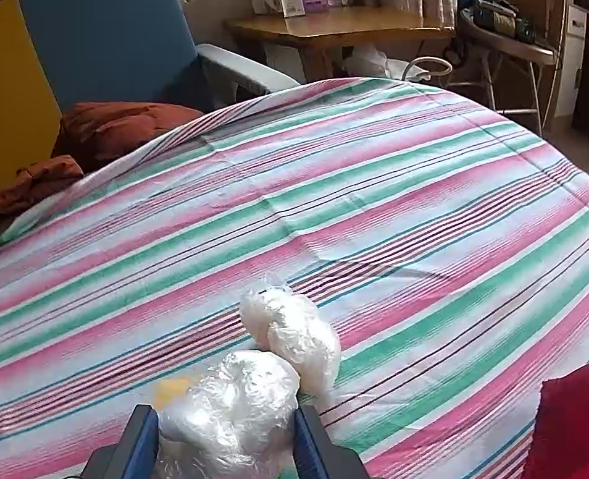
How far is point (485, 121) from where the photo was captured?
1.587ft

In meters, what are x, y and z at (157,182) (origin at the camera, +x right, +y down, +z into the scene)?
(-0.150, -0.068, 0.404)

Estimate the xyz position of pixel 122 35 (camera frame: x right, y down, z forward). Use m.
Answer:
(-0.391, -0.535, 0.787)

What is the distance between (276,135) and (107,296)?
281mm

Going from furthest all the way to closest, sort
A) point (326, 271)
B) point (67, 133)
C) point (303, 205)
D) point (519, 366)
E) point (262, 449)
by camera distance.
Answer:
point (67, 133), point (303, 205), point (326, 271), point (519, 366), point (262, 449)

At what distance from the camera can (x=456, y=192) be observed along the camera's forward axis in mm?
357

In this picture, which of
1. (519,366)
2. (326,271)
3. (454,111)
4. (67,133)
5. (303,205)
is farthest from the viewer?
(67,133)

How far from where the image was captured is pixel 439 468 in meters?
0.17

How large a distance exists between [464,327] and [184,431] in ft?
0.69

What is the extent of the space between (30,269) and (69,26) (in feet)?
2.45

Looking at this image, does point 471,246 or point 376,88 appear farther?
point 376,88

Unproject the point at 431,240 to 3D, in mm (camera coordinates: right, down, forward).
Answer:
(116, -3, 308)

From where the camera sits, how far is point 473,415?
19.2cm

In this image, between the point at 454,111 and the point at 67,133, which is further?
the point at 67,133

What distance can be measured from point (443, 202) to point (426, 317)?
0.469 ft

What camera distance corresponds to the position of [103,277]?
0.30 meters

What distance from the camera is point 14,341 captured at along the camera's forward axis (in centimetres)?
25.2

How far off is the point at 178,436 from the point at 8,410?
8.55 inches

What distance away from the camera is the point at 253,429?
0.10 metres

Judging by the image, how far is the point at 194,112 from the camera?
691 mm

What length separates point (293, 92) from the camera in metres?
0.52

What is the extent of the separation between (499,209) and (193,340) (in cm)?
30.6

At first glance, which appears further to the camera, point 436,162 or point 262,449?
point 436,162
